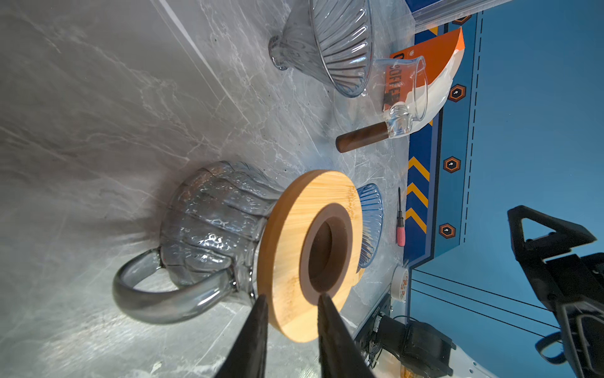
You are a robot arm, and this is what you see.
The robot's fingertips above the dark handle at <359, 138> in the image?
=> no
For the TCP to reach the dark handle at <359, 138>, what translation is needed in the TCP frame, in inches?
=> right 3.4 in / up 0.6 in / forward 8.0 in
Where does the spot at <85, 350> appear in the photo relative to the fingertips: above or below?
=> below
